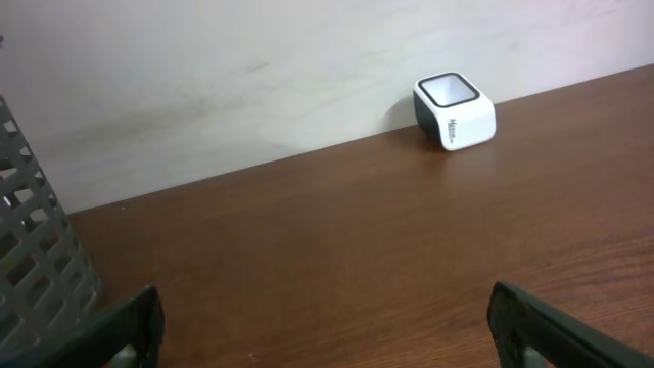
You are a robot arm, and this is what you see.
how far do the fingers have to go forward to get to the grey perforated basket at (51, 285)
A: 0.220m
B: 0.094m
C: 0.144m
C
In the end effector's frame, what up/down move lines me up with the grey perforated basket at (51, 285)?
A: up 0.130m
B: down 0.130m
B
